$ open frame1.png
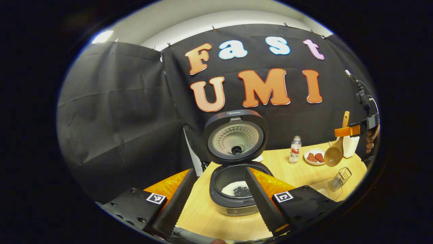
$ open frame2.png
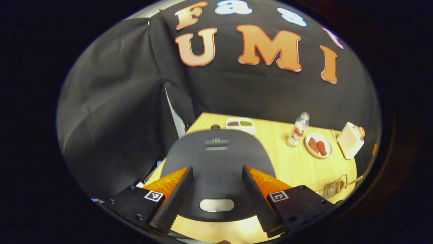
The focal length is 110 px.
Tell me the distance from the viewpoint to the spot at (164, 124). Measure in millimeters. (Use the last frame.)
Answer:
About 998 mm
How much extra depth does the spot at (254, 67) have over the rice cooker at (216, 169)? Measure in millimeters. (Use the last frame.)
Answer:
About 327 mm
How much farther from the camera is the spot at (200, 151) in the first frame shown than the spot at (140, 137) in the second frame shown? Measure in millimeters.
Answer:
537 mm
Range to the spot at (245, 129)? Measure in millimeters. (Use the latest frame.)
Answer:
About 591 mm
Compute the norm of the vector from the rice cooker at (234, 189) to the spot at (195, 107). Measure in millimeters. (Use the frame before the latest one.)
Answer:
About 899 mm
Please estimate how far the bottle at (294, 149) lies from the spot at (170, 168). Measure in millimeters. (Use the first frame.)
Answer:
About 1003 mm
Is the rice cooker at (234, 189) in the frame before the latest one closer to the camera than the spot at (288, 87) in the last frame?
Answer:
Yes
